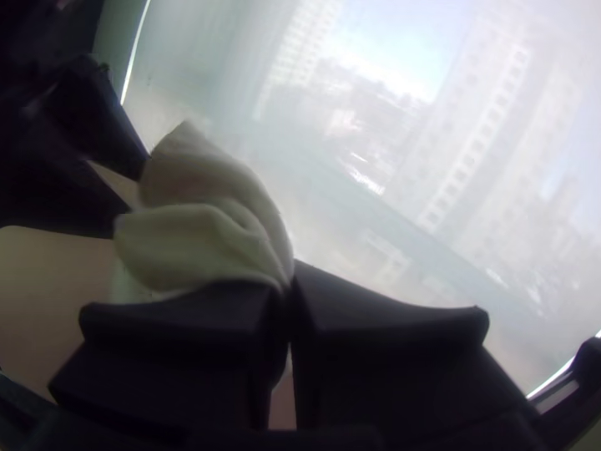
- How much is the distance from the point at x=248, y=20 to the point at x=118, y=73, in cm? Roughly is fine. Say it as you would aloud.
- Seventy-seven centimetres.
- Please tell me the depth of the point at x=118, y=73 as seen from the camera. Use cm. Roughly is fine. Say it as you would aloud.
- Ninety-seven centimetres.
- Where along the depth axis is the point at x=101, y=161, counting from the camera, in cm? Roughly is fine. Say it as you would aloud.
- Fourteen centimetres.
- Report the point-to-point distance between the point at x=485, y=125 and the point at x=376, y=172. Use cm. Roughly is fine. Say it as you would aloud.
- Twenty-seven centimetres.
- Judging from the image, how far is the point at x=325, y=144 from the point at x=244, y=179, in cm? Roughly is fine. Say it as you would aloud.
- Sixty centimetres.
- How much distance separates the camera from the point at x=376, y=172, in cm? Roughly is fine. Say it as you would aloud.
- Sixty-two centimetres.
